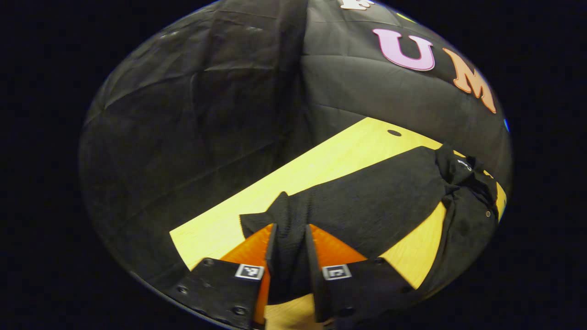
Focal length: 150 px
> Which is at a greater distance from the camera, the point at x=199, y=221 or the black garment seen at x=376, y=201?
Looks like the black garment seen at x=376, y=201.
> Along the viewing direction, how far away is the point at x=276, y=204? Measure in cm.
It's about 16.6 centimetres away.
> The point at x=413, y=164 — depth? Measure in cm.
The depth is 23.7 centimetres.
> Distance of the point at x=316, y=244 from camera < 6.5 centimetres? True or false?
False
